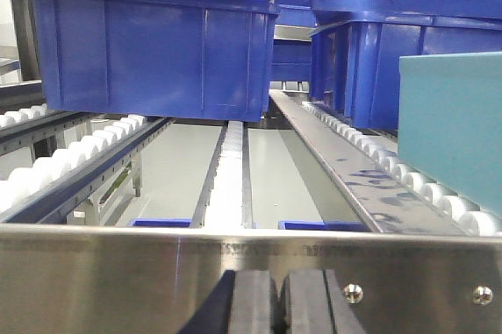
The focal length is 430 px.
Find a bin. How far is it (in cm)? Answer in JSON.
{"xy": [484, 131], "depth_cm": 29.0}
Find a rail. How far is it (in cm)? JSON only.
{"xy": [132, 290], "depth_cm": 18.1}
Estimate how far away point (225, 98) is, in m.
0.638
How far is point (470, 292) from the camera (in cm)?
19.7
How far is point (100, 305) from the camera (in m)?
0.176
